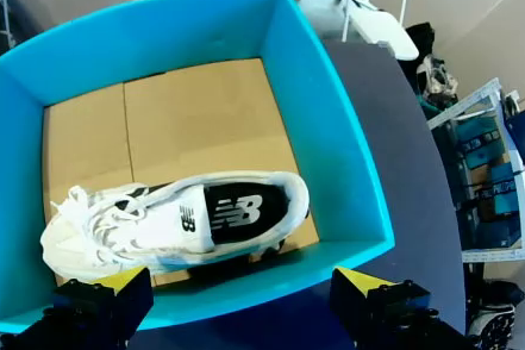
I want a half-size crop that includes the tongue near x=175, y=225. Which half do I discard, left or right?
right

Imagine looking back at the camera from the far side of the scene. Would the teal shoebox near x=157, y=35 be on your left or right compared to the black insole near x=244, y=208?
right

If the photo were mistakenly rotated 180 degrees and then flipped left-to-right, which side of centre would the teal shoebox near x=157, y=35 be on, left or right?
left

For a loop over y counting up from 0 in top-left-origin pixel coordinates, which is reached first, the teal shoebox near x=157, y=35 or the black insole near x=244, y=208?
the teal shoebox

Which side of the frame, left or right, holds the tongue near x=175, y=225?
left

